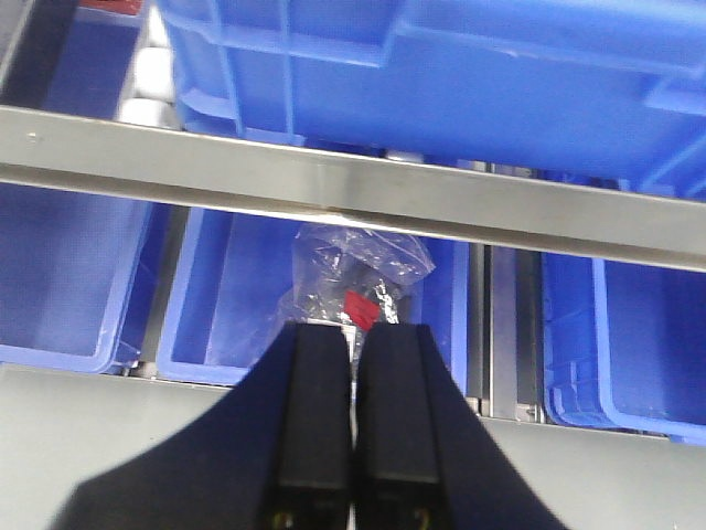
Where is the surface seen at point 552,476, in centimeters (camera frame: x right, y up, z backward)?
(34.4, -38.2, -88.7)

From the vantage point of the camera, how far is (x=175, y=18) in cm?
23.0

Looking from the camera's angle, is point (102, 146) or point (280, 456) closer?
point (280, 456)

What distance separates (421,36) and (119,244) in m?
0.66

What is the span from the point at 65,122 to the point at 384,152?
0.17 meters

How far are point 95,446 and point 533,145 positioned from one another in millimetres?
851

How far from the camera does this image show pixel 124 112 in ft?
1.05

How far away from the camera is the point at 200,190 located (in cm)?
33.9

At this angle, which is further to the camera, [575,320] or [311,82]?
[575,320]

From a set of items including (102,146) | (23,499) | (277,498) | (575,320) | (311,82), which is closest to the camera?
(277,498)

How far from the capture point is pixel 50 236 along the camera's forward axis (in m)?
0.80

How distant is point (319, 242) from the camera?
2.513ft

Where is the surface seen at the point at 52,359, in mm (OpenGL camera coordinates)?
(-358, -148, -685)

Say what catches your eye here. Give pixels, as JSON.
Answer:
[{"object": "crinkly clear plastic bag", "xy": [353, 271]}]

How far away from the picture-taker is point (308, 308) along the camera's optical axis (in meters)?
0.75

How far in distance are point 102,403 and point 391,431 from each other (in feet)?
2.99

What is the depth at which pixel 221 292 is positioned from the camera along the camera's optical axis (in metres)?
0.80

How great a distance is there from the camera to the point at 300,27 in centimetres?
22.4
